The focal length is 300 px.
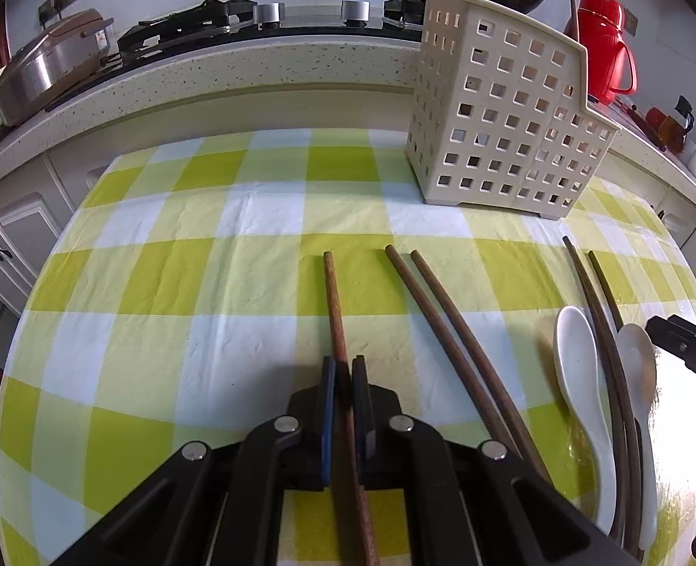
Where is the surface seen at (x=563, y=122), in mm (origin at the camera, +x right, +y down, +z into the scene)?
(142, -107, 138)

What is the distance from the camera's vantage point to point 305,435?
0.077m

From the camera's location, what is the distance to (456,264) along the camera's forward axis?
0.571 feet

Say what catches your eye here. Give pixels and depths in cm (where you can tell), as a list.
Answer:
- brown wooden chopstick [333, 304]: 15.0 cm
- cream perforated utensil basket [505, 120]: 14.5 cm
- red thermos jug [607, 47]
- kitchen counter [200, 86]: 20.1 cm

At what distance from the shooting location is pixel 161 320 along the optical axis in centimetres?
14.1

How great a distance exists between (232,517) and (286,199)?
0.192 meters

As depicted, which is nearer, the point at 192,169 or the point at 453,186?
the point at 453,186

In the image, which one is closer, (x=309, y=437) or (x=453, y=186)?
(x=309, y=437)

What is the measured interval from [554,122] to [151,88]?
0.328m

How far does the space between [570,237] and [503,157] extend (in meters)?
0.105

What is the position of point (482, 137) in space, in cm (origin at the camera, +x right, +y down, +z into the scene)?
(8.5, -9.3, 16.1)

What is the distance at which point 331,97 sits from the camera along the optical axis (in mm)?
245

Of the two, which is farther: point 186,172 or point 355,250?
point 186,172

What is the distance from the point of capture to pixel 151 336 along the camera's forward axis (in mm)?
134

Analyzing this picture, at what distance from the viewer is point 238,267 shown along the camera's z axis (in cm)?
16.4

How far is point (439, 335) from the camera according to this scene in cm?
14.4

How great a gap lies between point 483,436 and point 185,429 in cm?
13.6

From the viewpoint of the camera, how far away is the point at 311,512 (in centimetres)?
9.3
